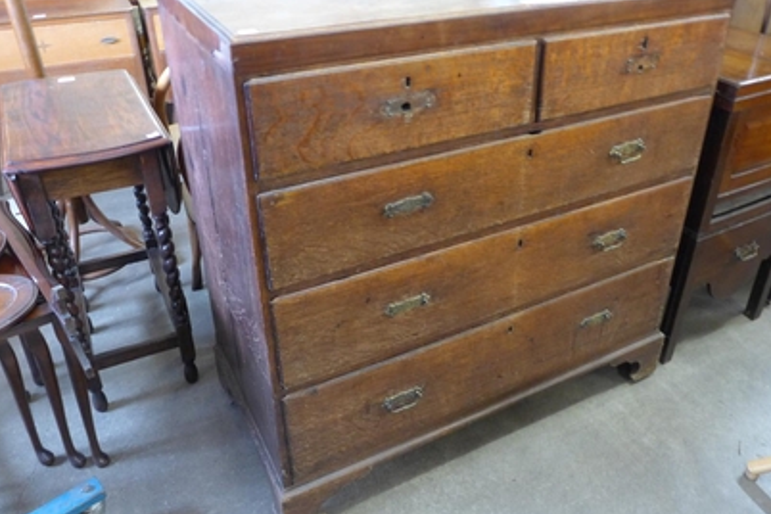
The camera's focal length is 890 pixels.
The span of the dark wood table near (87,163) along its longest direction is 0.72 m.
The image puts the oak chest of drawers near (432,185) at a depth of 1.66 m.
